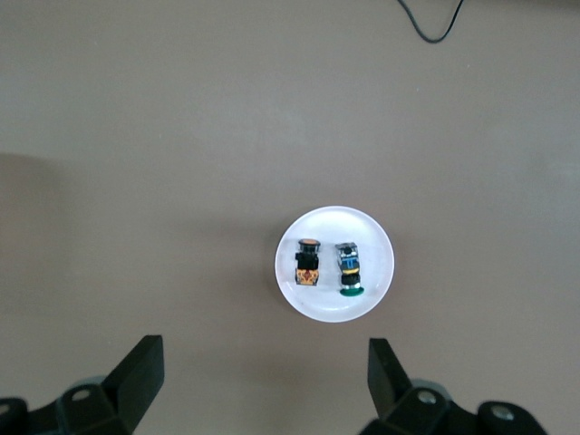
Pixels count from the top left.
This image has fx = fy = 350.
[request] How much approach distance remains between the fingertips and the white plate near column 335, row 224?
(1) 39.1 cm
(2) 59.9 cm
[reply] (1)
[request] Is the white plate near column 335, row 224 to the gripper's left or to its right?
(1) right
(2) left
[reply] (1)
